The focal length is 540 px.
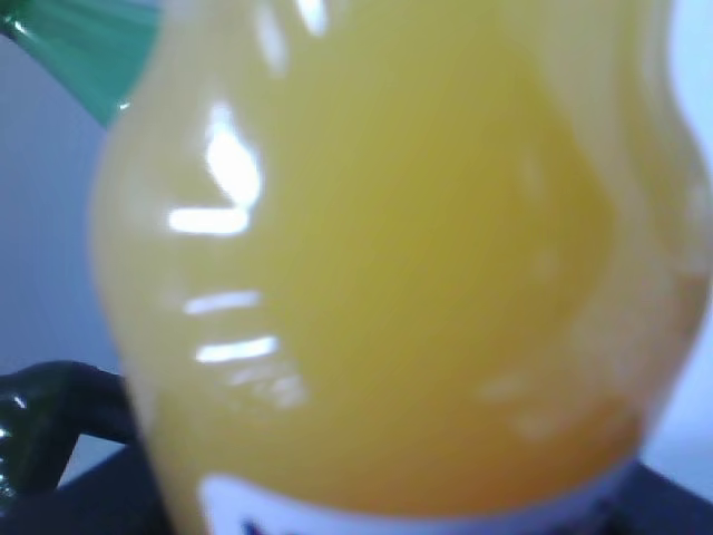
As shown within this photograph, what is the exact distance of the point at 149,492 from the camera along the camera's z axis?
6.9cm

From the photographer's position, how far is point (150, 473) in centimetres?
7.5

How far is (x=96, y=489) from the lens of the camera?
0.07 meters

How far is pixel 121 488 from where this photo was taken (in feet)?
0.23

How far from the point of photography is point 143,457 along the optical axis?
7.9 cm

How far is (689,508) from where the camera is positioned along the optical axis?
6.6 cm
